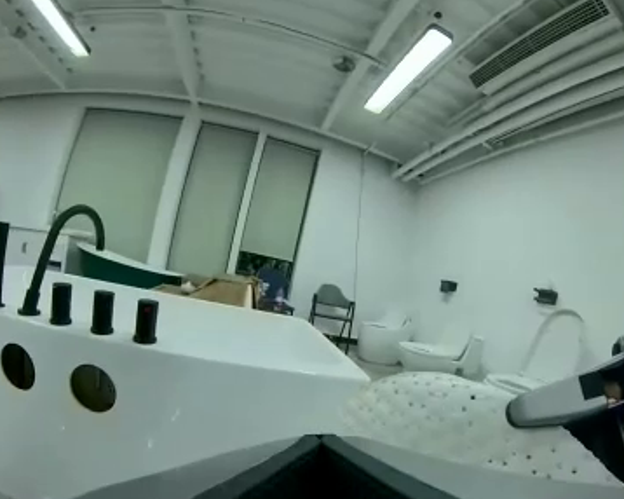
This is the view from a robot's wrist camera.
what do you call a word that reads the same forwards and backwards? it's called a palindrome.
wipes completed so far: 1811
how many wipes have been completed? 1811 wipes have been completed so far.
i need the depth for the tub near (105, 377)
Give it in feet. That's 1.3ft.
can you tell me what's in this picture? a wide-angle view of a white room with a bathtub and black faucet up front, several toilets along the right wall, a folding chair, and windows with the blinds mostly down.
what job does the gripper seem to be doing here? maybe cleaning or handling bathroom fixtures
